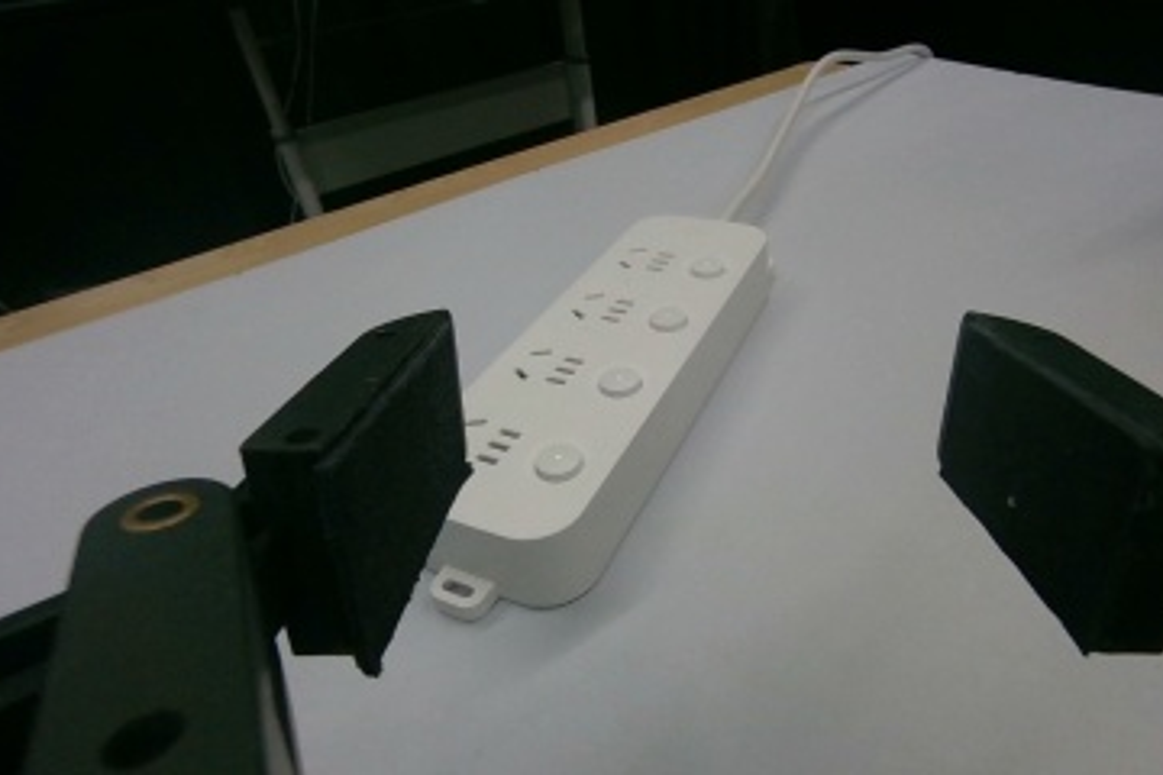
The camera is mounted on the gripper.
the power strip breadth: 7 centimeters
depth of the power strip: 24 centimeters
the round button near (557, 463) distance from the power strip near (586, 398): 3 centimeters
